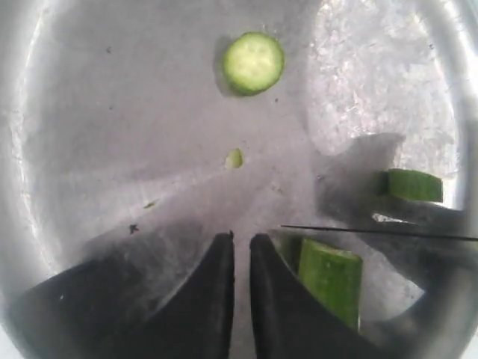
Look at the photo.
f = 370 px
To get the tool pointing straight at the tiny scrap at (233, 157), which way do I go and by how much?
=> Left by 0.003 m and up by 0.022 m.
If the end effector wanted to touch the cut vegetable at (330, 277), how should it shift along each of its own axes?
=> Right by 0.032 m, down by 0.015 m and forward by 0.011 m.
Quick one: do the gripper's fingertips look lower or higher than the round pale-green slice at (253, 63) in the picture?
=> Lower.
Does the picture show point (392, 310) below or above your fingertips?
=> Below.
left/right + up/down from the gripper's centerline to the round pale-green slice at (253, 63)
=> Right by 0.004 m and up by 0.058 m.
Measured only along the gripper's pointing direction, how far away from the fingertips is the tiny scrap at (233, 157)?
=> Around 0.039 m.
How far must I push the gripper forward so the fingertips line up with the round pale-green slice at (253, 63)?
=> Around 0.040 m.
